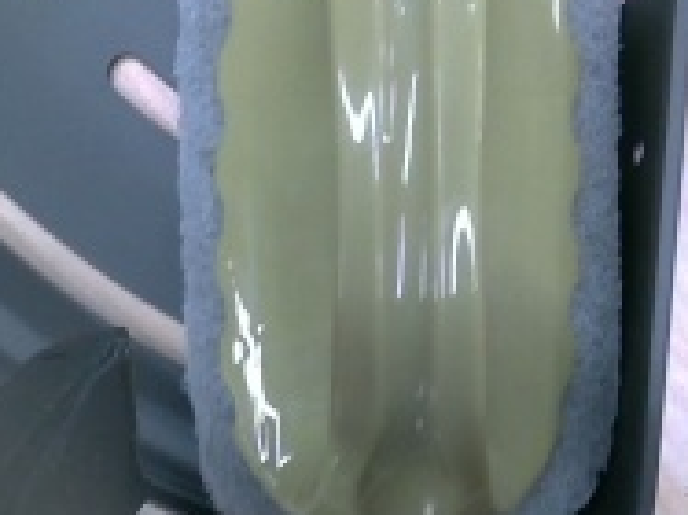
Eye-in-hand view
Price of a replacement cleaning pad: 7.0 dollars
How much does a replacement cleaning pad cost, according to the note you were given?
7.0 dollars
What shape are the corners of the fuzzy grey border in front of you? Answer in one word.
Rounded
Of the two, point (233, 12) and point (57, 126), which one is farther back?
Point (57, 126).
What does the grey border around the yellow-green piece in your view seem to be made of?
It seems to be made of a fuzzy, fibrous material like felt or scouring pad.
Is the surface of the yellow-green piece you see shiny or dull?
Shiny
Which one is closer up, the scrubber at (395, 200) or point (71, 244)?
The scrubber at (395, 200).
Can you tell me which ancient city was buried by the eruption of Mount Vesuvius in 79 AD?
Pompeii was buried by the eruption of Mount Vesuvius in 79 AD.
